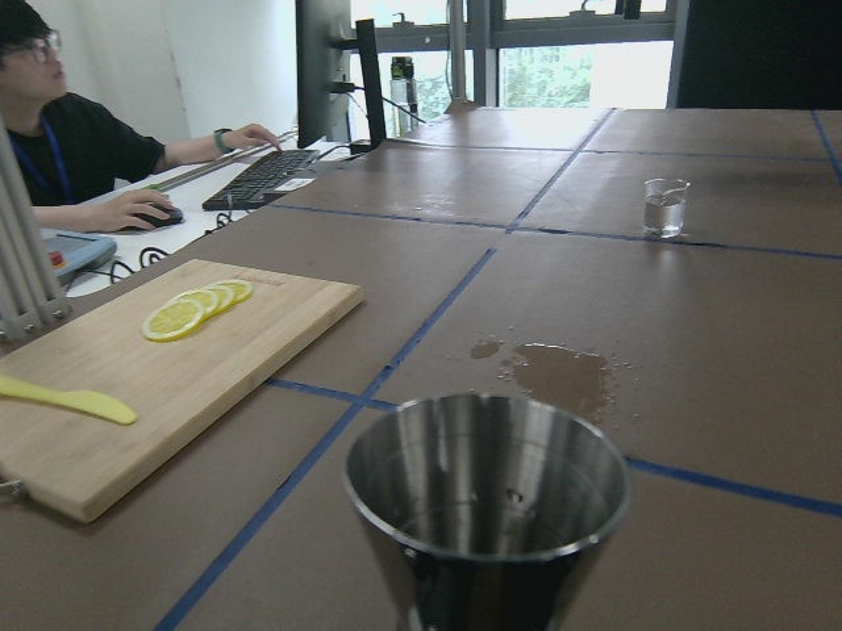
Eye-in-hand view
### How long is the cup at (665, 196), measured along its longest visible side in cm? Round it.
The actual length of the cup at (665, 196) is close to 7 cm.

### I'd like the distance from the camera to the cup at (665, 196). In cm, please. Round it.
From where the picture was taken, the cup at (665, 196) is about 72 cm away.

